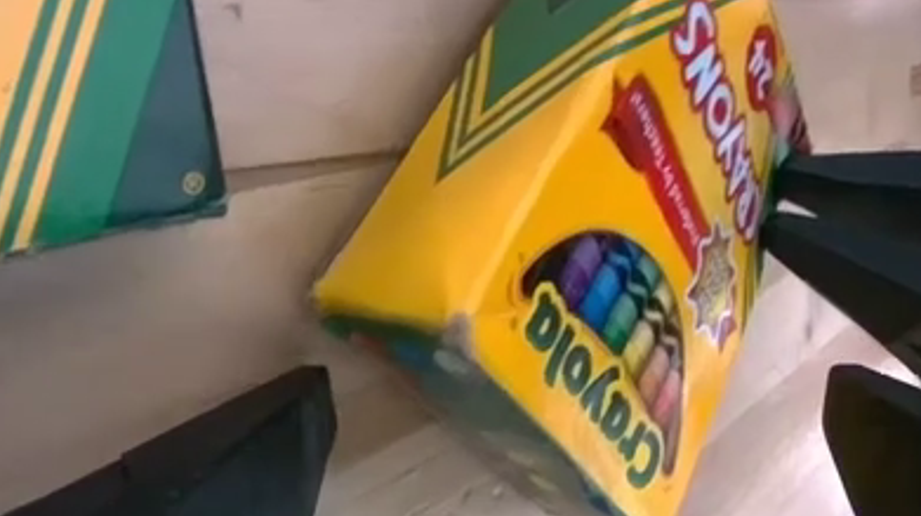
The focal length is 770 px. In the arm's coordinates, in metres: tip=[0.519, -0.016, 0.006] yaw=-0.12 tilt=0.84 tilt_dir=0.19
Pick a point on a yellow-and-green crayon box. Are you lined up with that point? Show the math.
Yellow-and-green crayon box: pixel (599, 276)
Spot straight below the gripper: (581, 392)
Gap right in the picture ≈ 0.003 m
Gap up in the picture ≈ 0.016 m
Picture right, in the arm's axes = (cos(yaw), sin(yaw)) = (cos(-0.12), sin(-0.12)) = (0.993, -0.120)
Picture up, in the arm's axes = (-sin(yaw), cos(yaw)) = (0.120, 0.993)
Move = gap right · picture right + gap up · picture up = 0.003 · (0.993, -0.120) + 0.016 · (0.120, 0.993) = (0.005, 0.016) m
Target = tip + move = (0.519, -0.016) + (0.005, 0.016) = (0.524, 0.000) m
Distance to move = √(0.005² + 0.016²) = 0.017 m
Lined up (within 0.02 m)? 0.017 < 0.02, so yes
